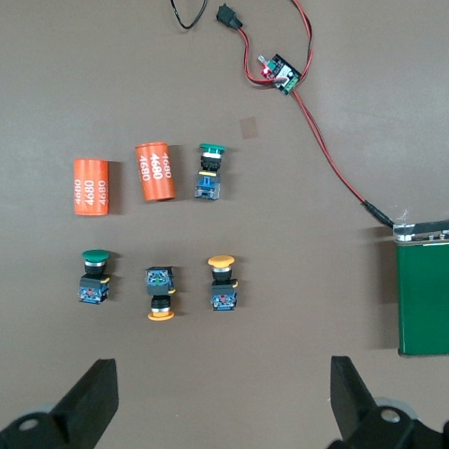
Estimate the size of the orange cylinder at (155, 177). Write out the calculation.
True size ≈ 8.0 cm
Opposite edges: (150, 143), (159, 199)
Size in the image = √((159 − 150)² + (199 − 143)²) = 57 px
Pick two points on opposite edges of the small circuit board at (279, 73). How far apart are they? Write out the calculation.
True size ≈ 6.8 cm
Opposite edges: (259, 56), (295, 86)
Size in the image = √((295 − 259)² + (86 − 56)²) = 47 px
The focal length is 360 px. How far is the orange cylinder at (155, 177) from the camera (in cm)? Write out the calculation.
Depth = focal length × true size / size in the image = 360 × 8.0 / 57 = 50.5 cm
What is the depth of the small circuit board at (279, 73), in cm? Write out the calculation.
Depth = focal length × true size / size in the image = 360 × 6.8 / 47 = 52.1 cm
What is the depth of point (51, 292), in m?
0.58
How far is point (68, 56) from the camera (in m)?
0.54
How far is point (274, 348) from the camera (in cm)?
56.7
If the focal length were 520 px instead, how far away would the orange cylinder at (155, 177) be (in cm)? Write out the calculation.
Depth = focal length × true size / size in the image = 520 × 8.0 / 57 = 73.0 cm
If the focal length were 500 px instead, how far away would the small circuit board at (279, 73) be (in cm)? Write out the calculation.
Depth = focal length × true size / size in the image = 500 × 6.8 / 47 = 72.3 cm
